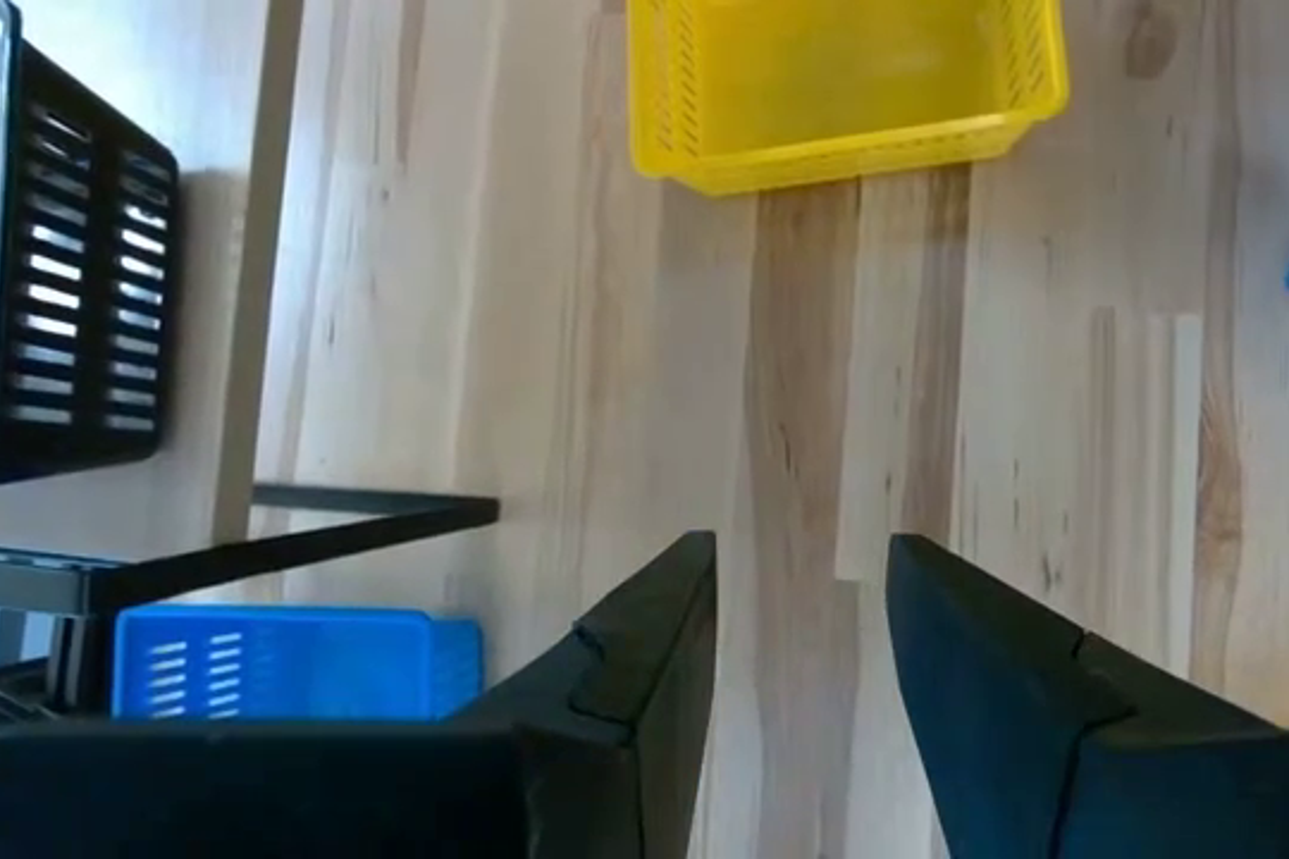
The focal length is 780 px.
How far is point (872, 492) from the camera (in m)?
0.320
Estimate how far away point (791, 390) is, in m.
0.331
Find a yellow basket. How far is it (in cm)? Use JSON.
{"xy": [836, 84], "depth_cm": 33.7}
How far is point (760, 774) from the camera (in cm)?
32.0
